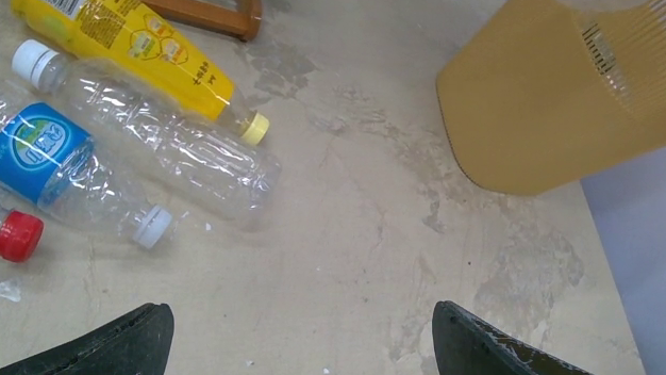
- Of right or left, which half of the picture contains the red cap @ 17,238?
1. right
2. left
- 2
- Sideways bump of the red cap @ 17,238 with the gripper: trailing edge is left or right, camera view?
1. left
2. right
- 2
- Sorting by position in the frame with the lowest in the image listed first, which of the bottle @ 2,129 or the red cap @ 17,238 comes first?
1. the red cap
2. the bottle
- 1
